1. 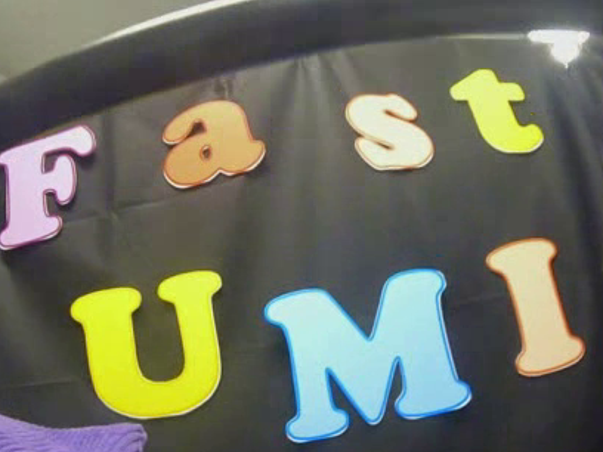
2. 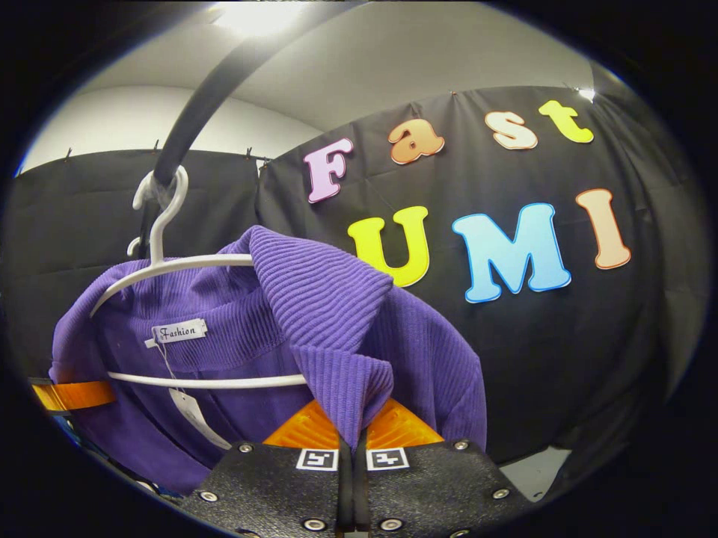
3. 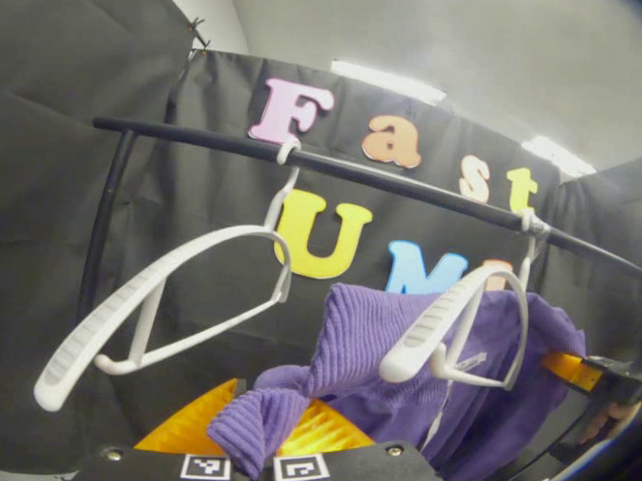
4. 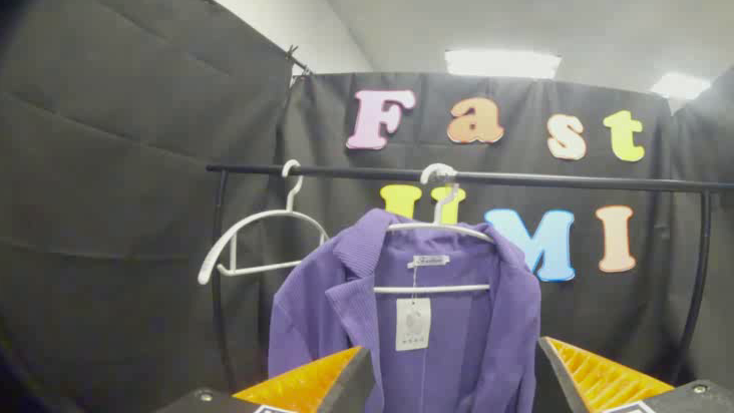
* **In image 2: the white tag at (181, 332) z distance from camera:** 14 centimeters.
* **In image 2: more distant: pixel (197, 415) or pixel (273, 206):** Pixel (273, 206).
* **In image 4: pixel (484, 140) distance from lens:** 126 centimeters.
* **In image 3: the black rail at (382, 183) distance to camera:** 31 centimeters.
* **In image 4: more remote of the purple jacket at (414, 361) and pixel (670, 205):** Pixel (670, 205).
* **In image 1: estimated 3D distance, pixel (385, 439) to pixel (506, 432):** 26 centimeters.
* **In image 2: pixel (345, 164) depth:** 103 centimeters.
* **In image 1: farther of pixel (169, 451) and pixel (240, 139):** Pixel (240, 139).
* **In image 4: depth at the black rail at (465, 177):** 43 centimeters.
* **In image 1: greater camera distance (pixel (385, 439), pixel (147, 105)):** Pixel (147, 105).
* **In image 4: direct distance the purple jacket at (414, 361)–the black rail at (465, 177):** 32 centimeters.
